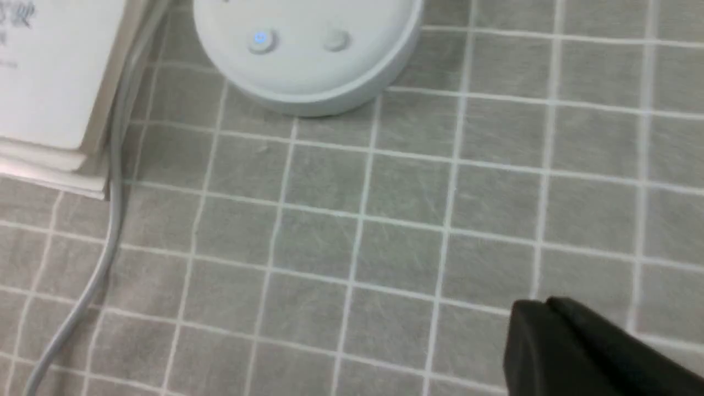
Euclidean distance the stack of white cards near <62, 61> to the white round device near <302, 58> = 0.138 m
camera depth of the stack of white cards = 0.285 m
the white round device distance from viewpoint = 0.272 m
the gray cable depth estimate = 0.300 m
